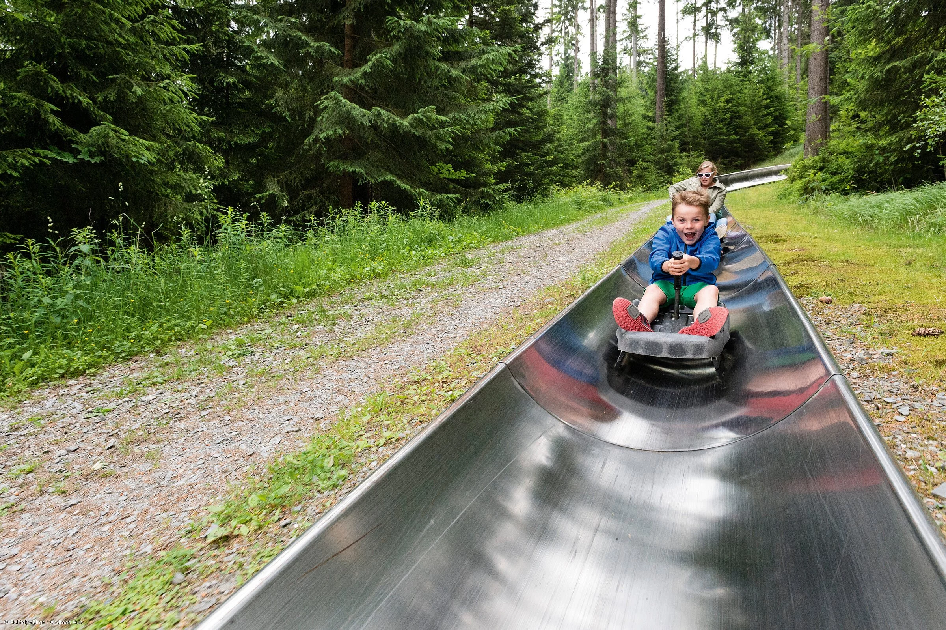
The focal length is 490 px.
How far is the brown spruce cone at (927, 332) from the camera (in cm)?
338.1
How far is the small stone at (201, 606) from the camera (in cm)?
165.8
